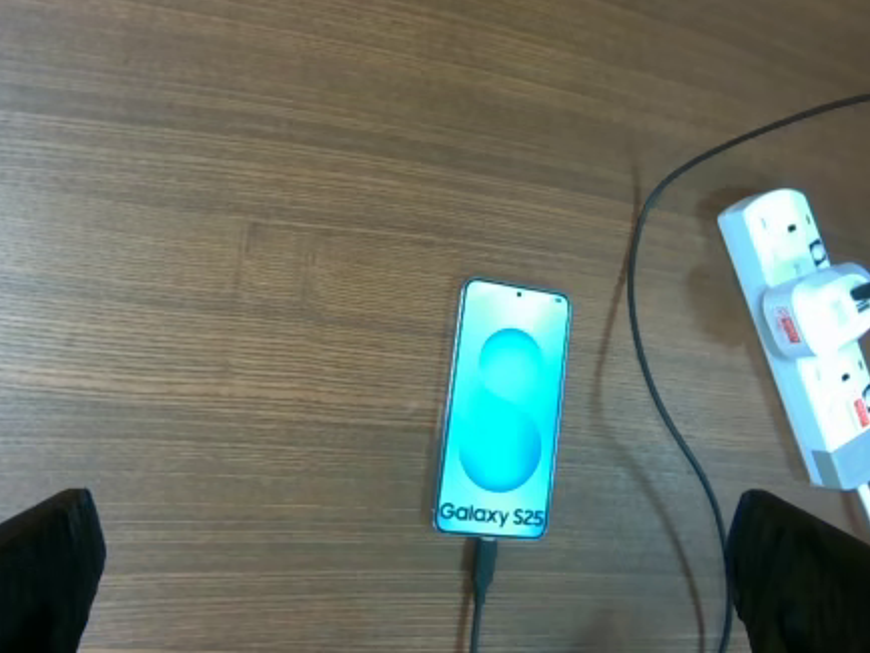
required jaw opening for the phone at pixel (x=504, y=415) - 2.7 in
